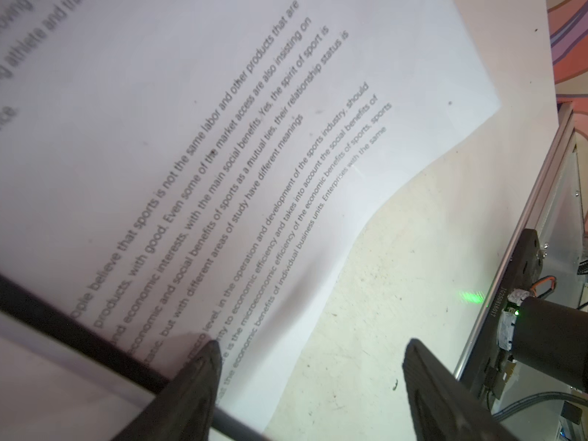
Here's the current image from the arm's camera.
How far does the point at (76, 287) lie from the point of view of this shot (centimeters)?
7.8
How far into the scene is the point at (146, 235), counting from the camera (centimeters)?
8.5
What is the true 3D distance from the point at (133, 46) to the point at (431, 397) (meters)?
0.128
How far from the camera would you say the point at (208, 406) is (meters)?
0.091
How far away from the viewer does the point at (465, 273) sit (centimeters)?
20.3
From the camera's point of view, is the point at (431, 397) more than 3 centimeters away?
yes
